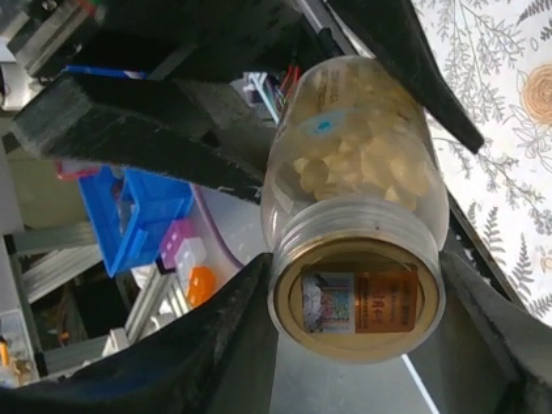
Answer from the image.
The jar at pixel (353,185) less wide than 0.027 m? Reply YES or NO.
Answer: NO
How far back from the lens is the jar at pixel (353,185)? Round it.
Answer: About 13 cm.
